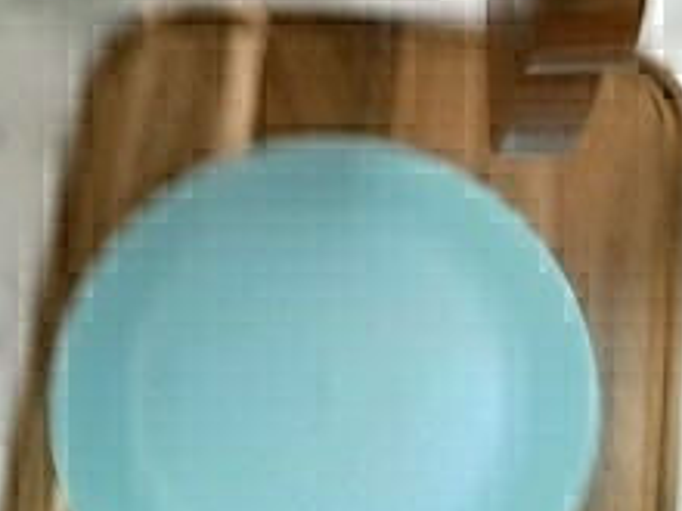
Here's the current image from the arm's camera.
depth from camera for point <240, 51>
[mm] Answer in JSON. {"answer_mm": 496}
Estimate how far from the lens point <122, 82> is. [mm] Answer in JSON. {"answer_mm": 496}
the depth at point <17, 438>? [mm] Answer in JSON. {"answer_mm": 471}
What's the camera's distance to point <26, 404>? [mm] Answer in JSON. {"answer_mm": 474}
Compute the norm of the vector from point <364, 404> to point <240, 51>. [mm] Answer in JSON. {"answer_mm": 193}
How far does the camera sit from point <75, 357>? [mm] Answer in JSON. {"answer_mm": 451}
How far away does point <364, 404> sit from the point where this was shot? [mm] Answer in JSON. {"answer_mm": 460}
